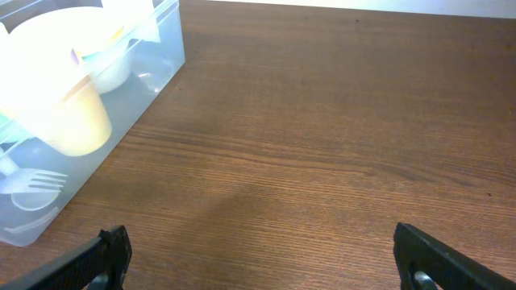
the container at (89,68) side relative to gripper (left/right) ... Left
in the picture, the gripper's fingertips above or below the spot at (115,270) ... Above
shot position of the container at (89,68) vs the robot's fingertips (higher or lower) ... Higher
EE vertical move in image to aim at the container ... Up
